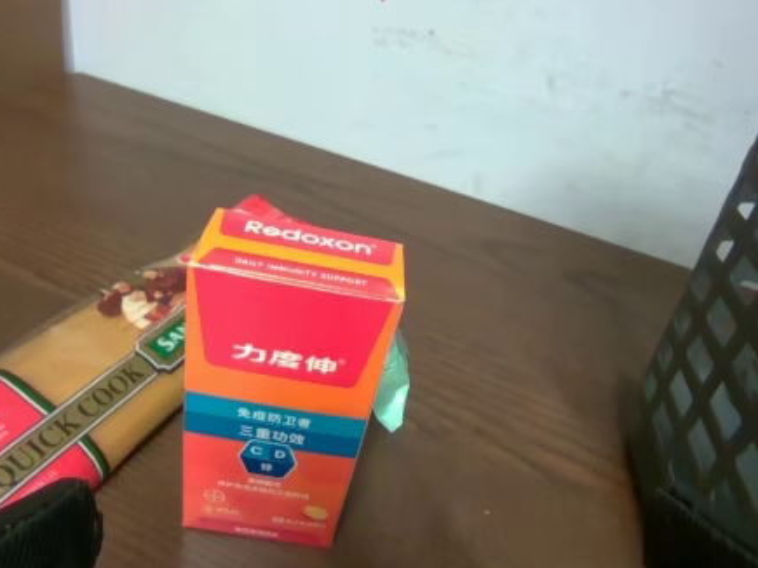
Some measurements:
I need to move sideways to line up with the orange Redoxon box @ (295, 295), and the move is 0.9 in left.
I need to move sideways to line up with the long pasta packet, and the move is 5.6 in left.
The along-axis distance from the fingertips to the orange Redoxon box works out to 3.6 in.
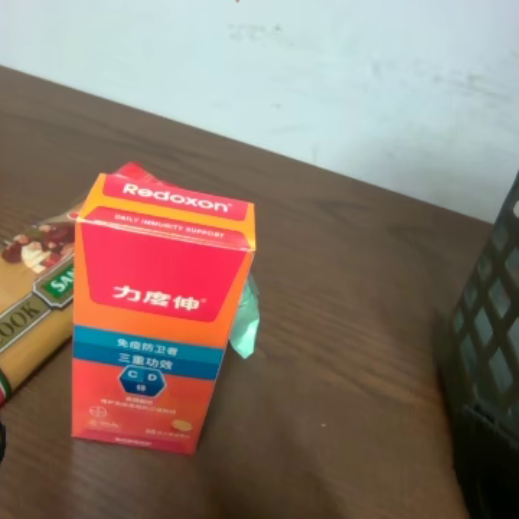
I need to move sideways to line up with the orange Redoxon box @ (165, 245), and the move is 0.9 in left.
The along-axis distance from the fingertips to the orange Redoxon box works out to 3.6 in.
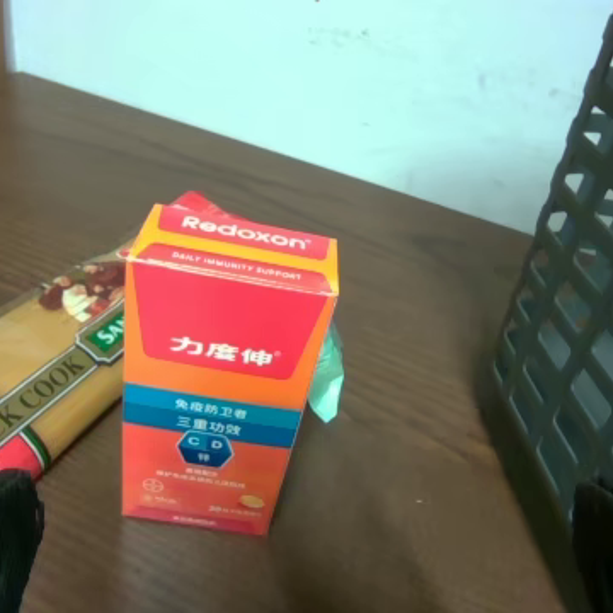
I need to move sideways to line up with the orange Redoxon box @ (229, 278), and the move is 0.9 in left.
The along-axis distance from the fingertips to the orange Redoxon box works out to 3.6 in.
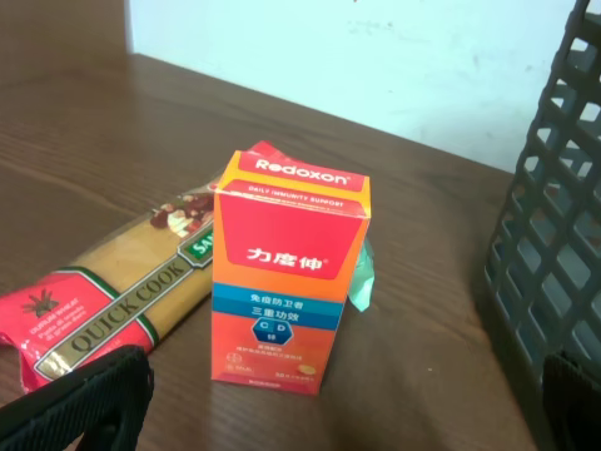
I need to move sideways to line up with the orange Redoxon box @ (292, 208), and the move is 0.9 in left.
The along-axis distance from the fingertips to the long pasta packet @ (114, 300) works out to 5.2 in.
